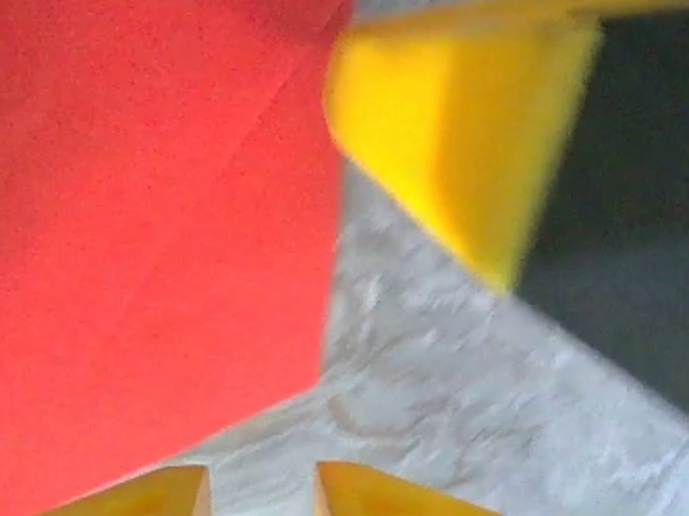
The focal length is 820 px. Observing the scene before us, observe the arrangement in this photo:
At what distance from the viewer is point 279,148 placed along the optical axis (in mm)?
160

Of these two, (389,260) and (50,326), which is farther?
(389,260)

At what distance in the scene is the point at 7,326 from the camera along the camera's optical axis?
12.3 centimetres

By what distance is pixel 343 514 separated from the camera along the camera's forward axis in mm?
78

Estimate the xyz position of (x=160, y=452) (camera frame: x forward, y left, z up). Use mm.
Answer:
(160, 36, -38)

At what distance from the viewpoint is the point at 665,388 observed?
4.39 inches

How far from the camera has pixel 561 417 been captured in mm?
334

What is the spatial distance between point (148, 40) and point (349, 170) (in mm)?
65

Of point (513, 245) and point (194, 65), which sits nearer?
point (513, 245)

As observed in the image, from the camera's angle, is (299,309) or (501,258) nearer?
(501,258)

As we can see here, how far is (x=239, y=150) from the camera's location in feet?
0.498

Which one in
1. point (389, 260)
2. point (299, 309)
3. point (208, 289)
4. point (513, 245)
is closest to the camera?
point (513, 245)

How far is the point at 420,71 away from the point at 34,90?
0.056 metres

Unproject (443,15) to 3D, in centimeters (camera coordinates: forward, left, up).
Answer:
(12.7, -1.5, 3.8)

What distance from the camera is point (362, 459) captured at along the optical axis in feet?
0.731

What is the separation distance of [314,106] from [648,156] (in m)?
0.077

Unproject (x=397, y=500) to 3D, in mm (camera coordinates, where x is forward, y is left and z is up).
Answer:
(82, -5, -24)

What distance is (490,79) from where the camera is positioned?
0.105 meters

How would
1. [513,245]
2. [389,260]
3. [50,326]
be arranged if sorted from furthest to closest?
[389,260] > [50,326] > [513,245]

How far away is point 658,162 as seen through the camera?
0.102 m

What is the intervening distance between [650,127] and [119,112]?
7.8cm

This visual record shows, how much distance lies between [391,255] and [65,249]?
0.095 metres

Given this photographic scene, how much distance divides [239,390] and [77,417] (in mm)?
41
